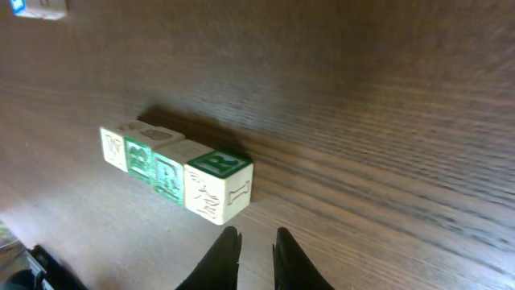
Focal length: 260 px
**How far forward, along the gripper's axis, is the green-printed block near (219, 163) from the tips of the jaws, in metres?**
0.062 m

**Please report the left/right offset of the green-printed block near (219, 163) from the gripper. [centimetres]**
Left: 2.1 cm

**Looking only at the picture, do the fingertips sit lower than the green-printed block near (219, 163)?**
Yes

